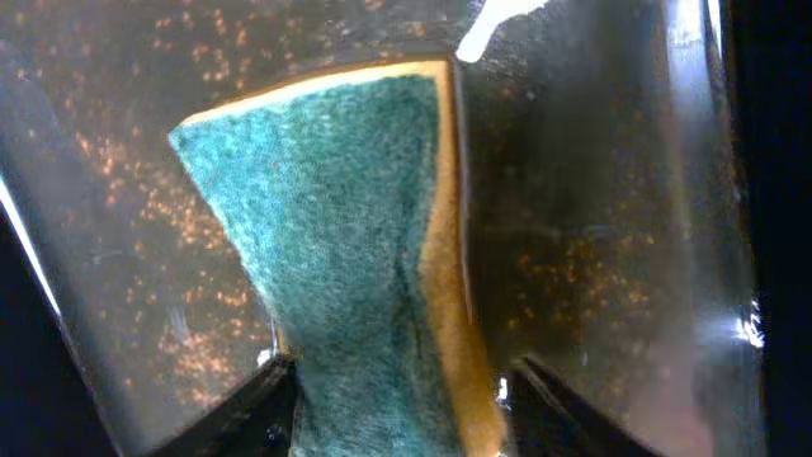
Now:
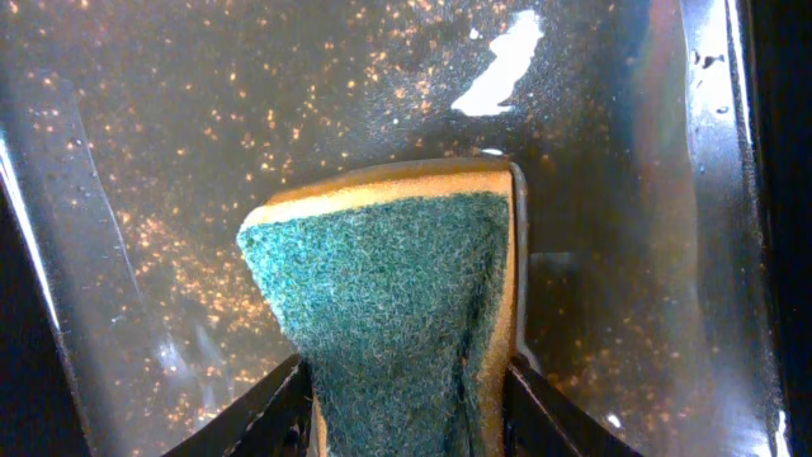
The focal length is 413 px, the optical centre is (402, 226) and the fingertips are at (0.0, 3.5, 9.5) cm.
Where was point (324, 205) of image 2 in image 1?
[256, 99]
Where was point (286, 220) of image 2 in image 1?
[216, 116]
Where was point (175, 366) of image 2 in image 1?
[156, 292]
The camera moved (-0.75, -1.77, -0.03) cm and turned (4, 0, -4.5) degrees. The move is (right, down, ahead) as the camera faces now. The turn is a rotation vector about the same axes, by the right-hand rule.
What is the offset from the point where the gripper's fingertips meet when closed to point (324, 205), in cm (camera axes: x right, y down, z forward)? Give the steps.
In image 1: (256, 99)
Lens distortion: small
With the camera's turn undone = (256, 99) rotated by (-4, 0, 4.5) degrees = (268, 119)
Parallax in y = 119 - 205 = -86 px
Pixels from centre = 119 - 226 = -107 px
Depth = (focal length * move down - pixels from centre * move ahead) / parallax = (413 * (-1.77) - (-107) * (-0.03)) / (-86) = (-731.01 - 3.21) / (-86) = -734.22 / (-86) = 8.5 cm
Right of the camera = (x - centre x) * depth / focal length = (324 - 402) * 8.5 / 413 = -1.6 cm
Down from the camera = (y - centre y) * depth / focal length = (205 - 226) * 8.5 / 413 = -0.4 cm
From the fingertips = (right, down, depth) - fingertips = (-1.6, -0.4, 8.5) - (0.0, 3.5, 9.5) = (-1.6, -3.9, -1.0) cm
Would closing now pinch that exact spot? no
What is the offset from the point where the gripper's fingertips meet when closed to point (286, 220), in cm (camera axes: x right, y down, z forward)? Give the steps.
In image 1: (216, 116)
Lens distortion: small
With the camera's turn undone = (216, 116) rotated by (-4, 0, 4.5) degrees = (227, 132)
Parallax in y = 132 - 220 = -88 px
Pixels from centre = 132 - 226 = -94 px
Depth = (focal length * move down - pixels from centre * move ahead) / parallax = (413 * (-1.77) - (-94) * (-0.03)) / (-88) = (-731.01 - 2.82) / (-88) = -733.83 / (-88) = 8.3 cm
Right of the camera = (x - centre x) * depth / focal length = (286 - 402) * 8.3 / 413 = -2.3 cm
Down from the camera = (y - centre y) * depth / focal length = (220 - 226) * 8.3 / 413 = -0.1 cm
From the fingertips = (right, down, depth) - fingertips = (-2.3, -0.1, 8.3) - (0.0, 3.5, 9.5) = (-2.3, -3.6, -1.2) cm
Would closing now pinch that exact spot? no
